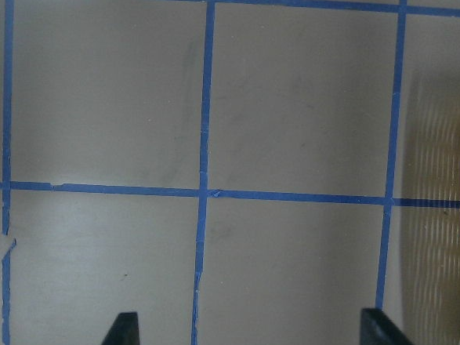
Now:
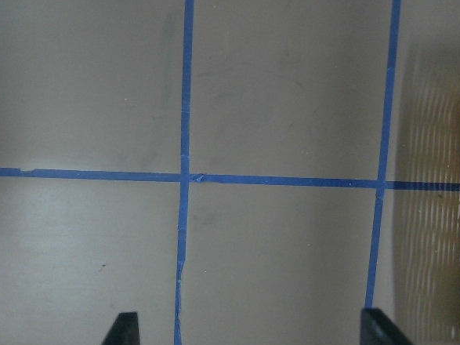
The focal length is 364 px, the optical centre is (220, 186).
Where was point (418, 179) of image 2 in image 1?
[423, 196]
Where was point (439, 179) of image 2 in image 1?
[443, 197]
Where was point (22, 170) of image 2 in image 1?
[52, 184]
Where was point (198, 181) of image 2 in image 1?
[216, 196]
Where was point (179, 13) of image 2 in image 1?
[200, 42]
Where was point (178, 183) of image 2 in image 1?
[196, 198]
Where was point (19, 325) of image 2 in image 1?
[44, 331]
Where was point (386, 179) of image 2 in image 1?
[393, 196]
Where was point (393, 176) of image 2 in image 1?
[400, 194]
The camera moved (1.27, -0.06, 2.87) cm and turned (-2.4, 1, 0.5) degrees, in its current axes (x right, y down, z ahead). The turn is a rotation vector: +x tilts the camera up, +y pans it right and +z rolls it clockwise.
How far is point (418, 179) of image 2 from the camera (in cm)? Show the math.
In image 1: (423, 196)
Lens distortion: small
With the camera's turn undone = (423, 196) rotated by (2.4, -1, -0.5) degrees = (415, 179)
Disparity in x = 415 - 418 = -3 px, too small to triangulate
Depth by eye ~ 44.5 cm
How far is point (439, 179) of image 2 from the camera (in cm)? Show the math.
In image 1: (443, 197)
Lens distortion: small
With the camera's turn undone = (443, 197) rotated by (2.4, -1, -0.5) degrees = (434, 180)
Disparity in x = 434 - 439 = -5 px, too small to triangulate
Depth by eye ~ 44.6 cm
